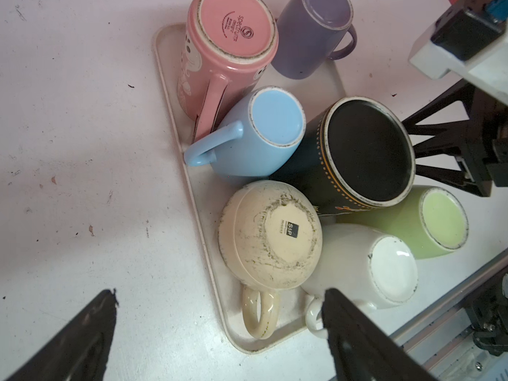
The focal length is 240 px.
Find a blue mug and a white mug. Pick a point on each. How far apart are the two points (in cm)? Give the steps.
Blue mug: pixel (254, 140), depth ≈ 21.0 cm
White mug: pixel (366, 264), depth ≈ 20.5 cm
Gap across the image ≈ 13.5 cm
Depth gap = 21.0 - 20.5 = 0.5 cm
Distance = √(gap across the image² + depth gap²) = √(13.5² + 0.5²) = 13.5 cm
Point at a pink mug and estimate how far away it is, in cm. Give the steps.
Position in the image: (230, 45)
Opposite edges: (182, 57), (264, 70)
Size in pixels = √((264 - 182)² + (70 - 57)²) = 83 px
Real size ≈ 7.7 cm
Depth = focal length · real size / size in pixels = 240 · 7.7 / 83 = 22.3 cm
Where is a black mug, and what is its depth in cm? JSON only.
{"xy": [351, 165], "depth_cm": 21.8}
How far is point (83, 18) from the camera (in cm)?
30.9
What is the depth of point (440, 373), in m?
0.31
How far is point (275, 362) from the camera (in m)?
0.27
